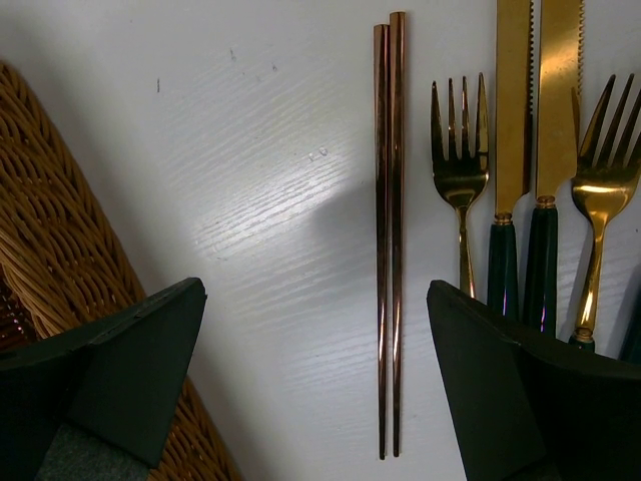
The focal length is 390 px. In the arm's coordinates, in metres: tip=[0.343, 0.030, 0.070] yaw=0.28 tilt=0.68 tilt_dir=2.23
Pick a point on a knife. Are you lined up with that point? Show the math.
Knife: at (562, 15)
Going straight down, the gripper lands at: (351, 248)
Error right in the picture ≈ 0.083 m
Error up in the picture ≈ 0.101 m
Picture right, in the arm's axes = (cos(yaw), sin(yaw)) = (cos(0.28), sin(0.28)) = (0.961, 0.276)
Picture up, in the arm's axes = (-sin(yaw), cos(yaw)) = (-0.276, 0.961)
Move = error right × picture right + error up × picture up = 0.083 × (0.961, 0.276) + 0.101 × (-0.276, 0.961) = (0.052, 0.120) m
New position = tip + move = (0.343, 0.030) + (0.052, 0.120) = (0.395, 0.150) m
Distance to move = √(0.052² + 0.120²) = 0.131 m
Lined up (within 0.02 m)? 0.131 ≥ 0.02, so no
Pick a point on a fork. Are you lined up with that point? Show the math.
Fork: at (462, 175)
Going straight down, the gripper lands at: (351, 248)
Error right in the picture ≈ 0.051 m
Error up in the picture ≈ 0.039 m
Picture right, in the arm's axes = (cos(yaw), sin(yaw)) = (cos(0.28), sin(0.28)) = (0.961, 0.276)
Picture up, in the arm's axes = (-sin(yaw), cos(yaw)) = (-0.276, 0.961)
Move = error right × picture right + error up × picture up = 0.051 × (0.961, 0.276) + 0.039 × (-0.276, 0.961) = (0.038, 0.052) m
New position = tip + move = (0.343, 0.030) + (0.038, 0.052) = (0.381, 0.082) m
Distance to move = √(0.038² + 0.052²) = 0.064 m
Lined up (within 0.02 m)? 0.064 ≥ 0.02, so no
